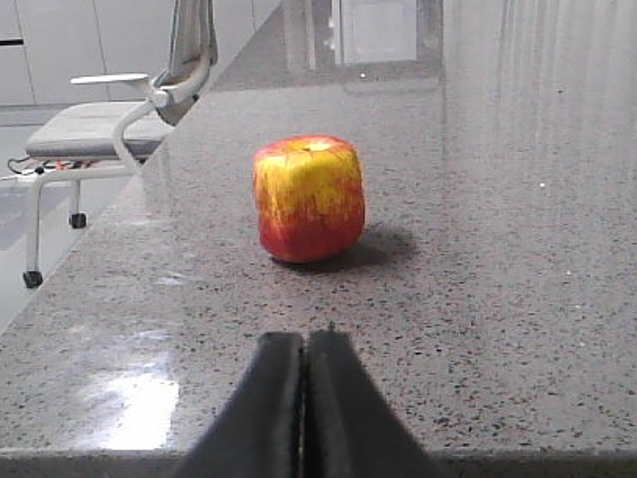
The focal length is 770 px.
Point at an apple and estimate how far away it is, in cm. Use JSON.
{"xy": [309, 176], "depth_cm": 42.0}
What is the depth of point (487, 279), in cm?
41.4
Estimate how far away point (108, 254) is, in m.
0.478
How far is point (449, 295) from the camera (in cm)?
40.0
